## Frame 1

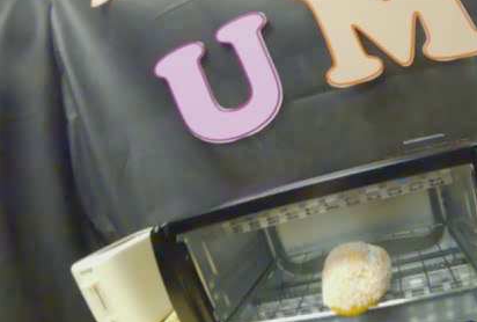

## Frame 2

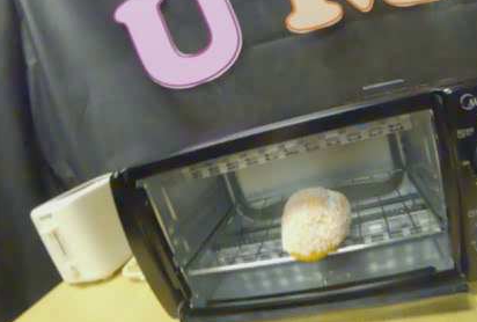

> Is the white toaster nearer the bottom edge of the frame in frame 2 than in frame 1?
no
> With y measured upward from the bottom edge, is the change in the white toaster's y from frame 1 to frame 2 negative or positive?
positive
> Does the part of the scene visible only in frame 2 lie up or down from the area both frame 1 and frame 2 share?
down
